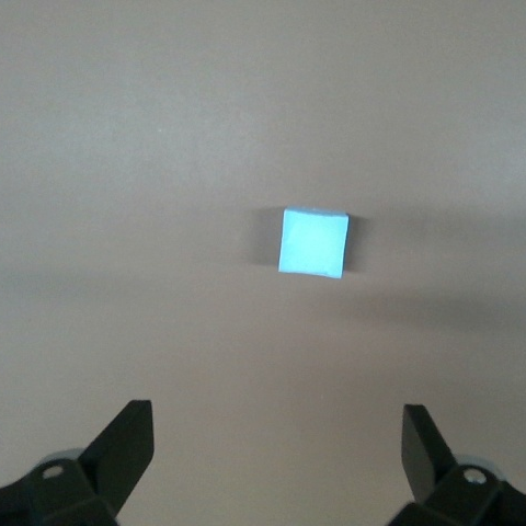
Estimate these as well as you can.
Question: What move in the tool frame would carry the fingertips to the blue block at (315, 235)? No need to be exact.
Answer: 2 centimetres to the right / 7 centimetres up / 24 centimetres forward

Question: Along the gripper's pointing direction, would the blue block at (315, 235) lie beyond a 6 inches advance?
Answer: yes

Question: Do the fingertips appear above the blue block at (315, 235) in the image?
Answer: no

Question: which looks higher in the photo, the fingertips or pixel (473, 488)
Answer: the fingertips

